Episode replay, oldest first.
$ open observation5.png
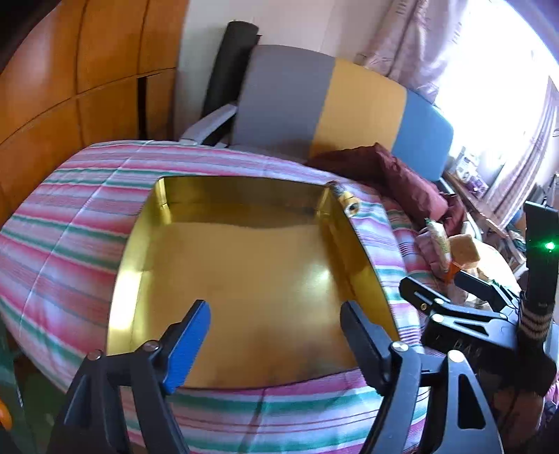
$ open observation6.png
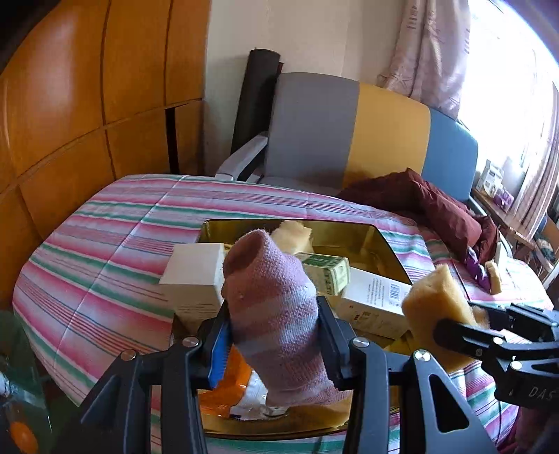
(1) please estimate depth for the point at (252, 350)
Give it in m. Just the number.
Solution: 0.087
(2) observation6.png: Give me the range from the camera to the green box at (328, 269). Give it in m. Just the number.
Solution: 0.191
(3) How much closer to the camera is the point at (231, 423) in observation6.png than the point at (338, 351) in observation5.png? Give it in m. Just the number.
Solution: 0.060
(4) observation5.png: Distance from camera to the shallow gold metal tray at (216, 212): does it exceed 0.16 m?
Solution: yes
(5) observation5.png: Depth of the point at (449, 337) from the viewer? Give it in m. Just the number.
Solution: 0.089
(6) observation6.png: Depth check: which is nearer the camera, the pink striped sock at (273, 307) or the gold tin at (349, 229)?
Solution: pink striped sock
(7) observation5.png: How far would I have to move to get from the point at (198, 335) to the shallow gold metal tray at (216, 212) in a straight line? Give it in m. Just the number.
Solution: 0.223
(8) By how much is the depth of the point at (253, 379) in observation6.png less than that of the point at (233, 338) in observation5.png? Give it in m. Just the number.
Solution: 0.058
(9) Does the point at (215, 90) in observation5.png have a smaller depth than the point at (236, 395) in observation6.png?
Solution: no
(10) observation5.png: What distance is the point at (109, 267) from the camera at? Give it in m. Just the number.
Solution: 0.198
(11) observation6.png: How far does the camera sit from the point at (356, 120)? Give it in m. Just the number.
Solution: 0.741
